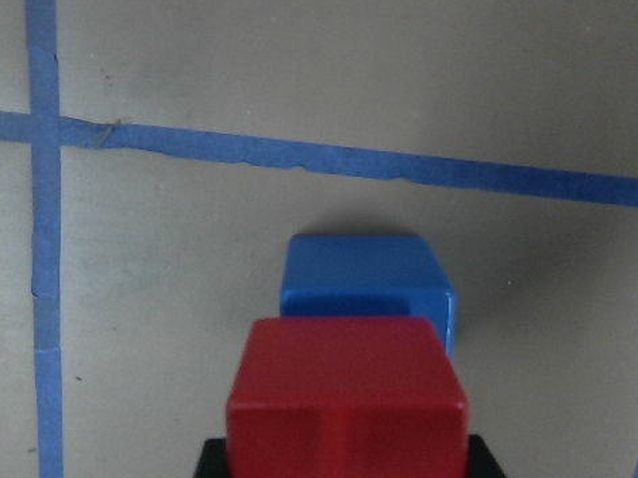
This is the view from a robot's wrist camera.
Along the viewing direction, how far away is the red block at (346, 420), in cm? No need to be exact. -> Around 12 cm.
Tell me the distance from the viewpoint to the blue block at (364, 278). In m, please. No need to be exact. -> It's 0.18 m away.
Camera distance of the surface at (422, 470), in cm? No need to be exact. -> Approximately 13 cm.
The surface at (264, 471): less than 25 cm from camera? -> Yes.
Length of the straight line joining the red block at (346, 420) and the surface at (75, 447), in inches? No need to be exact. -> It's about 7 in.
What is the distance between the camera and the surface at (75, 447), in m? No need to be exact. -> That's 0.25 m.
